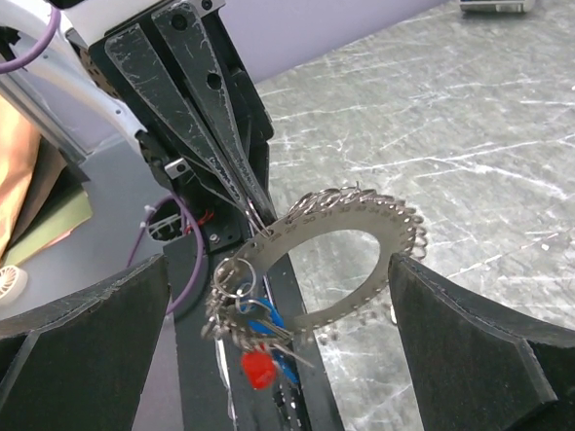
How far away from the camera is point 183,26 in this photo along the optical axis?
0.195m

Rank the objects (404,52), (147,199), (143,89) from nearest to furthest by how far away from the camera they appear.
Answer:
(143,89) → (147,199) → (404,52)

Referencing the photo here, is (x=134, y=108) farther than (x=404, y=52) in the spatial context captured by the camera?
No

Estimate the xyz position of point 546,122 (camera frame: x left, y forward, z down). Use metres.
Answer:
(-0.329, 0.479, -0.119)

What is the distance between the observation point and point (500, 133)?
0.490 m

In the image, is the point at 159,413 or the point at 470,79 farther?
the point at 470,79

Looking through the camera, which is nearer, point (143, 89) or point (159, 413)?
point (143, 89)

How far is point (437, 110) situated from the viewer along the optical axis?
0.549m

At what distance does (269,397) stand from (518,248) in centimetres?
29.8

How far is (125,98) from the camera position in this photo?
209 mm

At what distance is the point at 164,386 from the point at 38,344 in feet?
1.280

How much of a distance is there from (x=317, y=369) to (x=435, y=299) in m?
0.314

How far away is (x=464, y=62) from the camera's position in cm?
59.4

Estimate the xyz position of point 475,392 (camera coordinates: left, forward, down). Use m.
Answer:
(-0.039, 0.080, 0.037)

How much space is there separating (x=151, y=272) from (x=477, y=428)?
10.4 centimetres

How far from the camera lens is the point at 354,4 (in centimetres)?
70.7

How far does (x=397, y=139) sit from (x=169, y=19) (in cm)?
40.9

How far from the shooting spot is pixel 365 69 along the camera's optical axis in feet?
2.163

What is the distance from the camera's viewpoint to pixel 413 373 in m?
0.120

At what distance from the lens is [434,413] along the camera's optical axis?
10.3cm

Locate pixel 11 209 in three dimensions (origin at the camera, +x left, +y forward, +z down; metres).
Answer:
(0.490, 0.677, -0.010)

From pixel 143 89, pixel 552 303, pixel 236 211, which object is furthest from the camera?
pixel 236 211

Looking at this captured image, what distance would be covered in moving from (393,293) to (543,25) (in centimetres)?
66.0
